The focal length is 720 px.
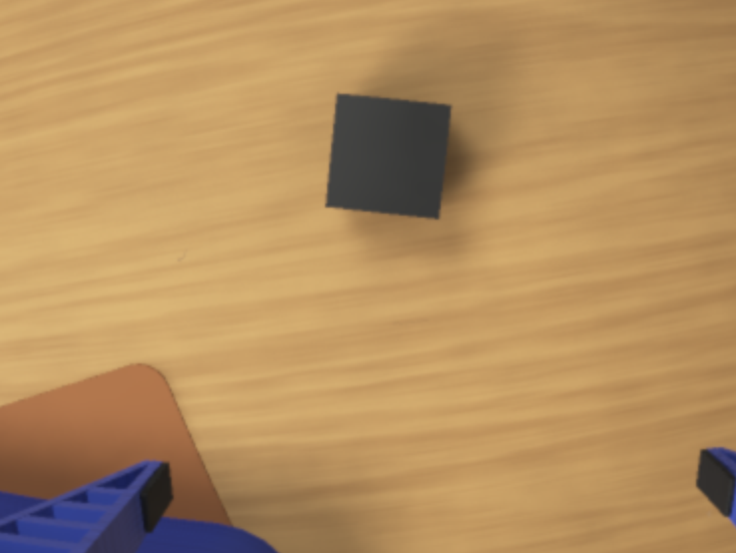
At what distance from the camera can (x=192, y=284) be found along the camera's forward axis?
27.4cm

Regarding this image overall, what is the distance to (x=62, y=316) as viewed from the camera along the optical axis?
0.279 meters

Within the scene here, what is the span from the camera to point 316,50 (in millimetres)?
255

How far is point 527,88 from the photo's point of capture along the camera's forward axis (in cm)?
25.4

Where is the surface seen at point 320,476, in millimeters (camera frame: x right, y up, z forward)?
(-19, -81, 285)

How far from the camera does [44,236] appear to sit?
0.274 meters

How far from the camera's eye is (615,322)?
26.8 centimetres

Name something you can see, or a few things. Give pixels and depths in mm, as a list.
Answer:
- cube [387,156]: 225 mm

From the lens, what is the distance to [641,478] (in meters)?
0.279

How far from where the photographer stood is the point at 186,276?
0.896 feet
